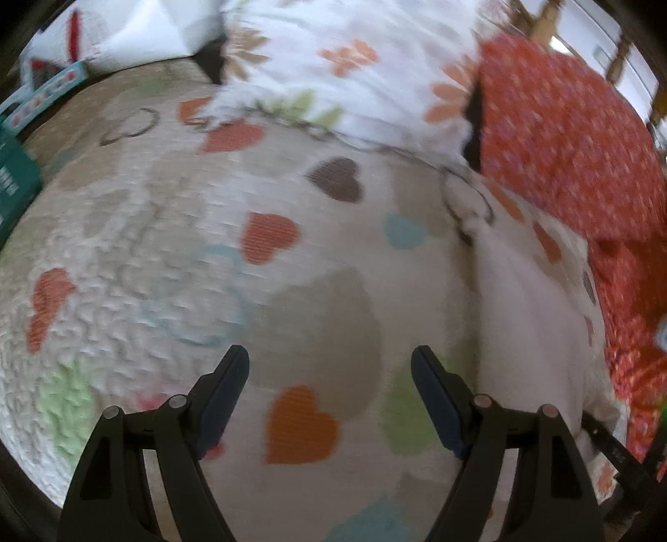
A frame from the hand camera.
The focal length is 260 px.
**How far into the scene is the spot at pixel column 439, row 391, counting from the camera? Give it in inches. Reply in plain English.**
Relative to the camera, the spot at pixel column 439, row 391 sits at a depth of 3.1 in.

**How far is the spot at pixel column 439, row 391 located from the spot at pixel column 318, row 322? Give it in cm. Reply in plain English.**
Straight-line distance, the spot at pixel column 439, row 391 to the spot at pixel column 318, row 322: 12.9 cm.

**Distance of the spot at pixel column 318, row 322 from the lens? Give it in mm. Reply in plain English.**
The camera is separated from the spot at pixel column 318, row 322 by 199 mm.

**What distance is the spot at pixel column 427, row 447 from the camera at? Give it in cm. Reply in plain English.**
The spot at pixel column 427, row 447 sits 15.8 cm from the camera.

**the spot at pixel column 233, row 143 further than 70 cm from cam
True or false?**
False

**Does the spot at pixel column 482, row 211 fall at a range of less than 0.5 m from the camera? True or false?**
True

